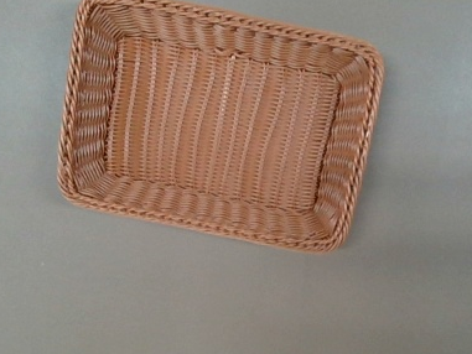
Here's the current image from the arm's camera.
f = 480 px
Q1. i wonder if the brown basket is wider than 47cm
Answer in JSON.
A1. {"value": false}

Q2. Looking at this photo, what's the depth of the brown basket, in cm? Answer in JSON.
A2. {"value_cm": 59.7}

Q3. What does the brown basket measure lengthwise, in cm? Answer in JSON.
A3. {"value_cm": 34.3}

